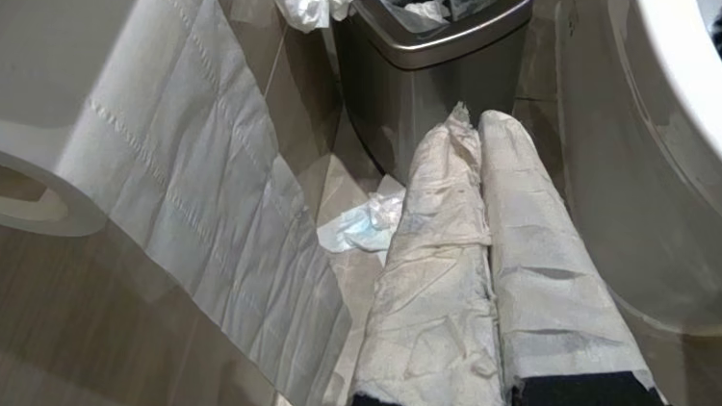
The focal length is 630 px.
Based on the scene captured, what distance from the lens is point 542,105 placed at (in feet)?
3.258

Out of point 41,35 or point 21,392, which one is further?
point 21,392

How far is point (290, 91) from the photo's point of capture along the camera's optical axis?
703 millimetres

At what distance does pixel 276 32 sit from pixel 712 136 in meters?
0.430

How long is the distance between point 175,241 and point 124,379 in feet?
0.711

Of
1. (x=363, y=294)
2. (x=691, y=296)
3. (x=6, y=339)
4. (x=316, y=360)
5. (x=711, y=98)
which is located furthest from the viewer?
(x=363, y=294)

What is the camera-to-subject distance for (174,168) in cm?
24.3

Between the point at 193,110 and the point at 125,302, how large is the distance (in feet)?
0.682

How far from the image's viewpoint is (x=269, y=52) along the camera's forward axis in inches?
24.59

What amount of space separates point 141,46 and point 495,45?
482 mm

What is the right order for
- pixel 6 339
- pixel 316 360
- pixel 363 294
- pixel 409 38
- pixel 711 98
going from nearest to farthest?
pixel 6 339 → pixel 711 98 → pixel 316 360 → pixel 409 38 → pixel 363 294

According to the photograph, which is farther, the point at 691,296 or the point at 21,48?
the point at 691,296

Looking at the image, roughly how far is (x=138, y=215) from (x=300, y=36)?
1.755ft

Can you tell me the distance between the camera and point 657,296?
74.5 cm

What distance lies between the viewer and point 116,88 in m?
0.205

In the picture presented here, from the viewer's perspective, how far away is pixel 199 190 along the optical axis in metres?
0.267

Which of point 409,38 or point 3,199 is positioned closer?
point 3,199

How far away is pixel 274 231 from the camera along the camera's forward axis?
36.6cm

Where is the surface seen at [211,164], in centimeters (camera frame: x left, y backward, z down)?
(6.3, -27.1, -1.7)

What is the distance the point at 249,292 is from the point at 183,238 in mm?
95

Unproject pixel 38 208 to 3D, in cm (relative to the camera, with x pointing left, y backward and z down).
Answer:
(10.5, -21.2, 0.1)

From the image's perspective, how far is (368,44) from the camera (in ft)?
2.145

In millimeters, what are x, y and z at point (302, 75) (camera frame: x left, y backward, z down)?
(69, -744, -152)
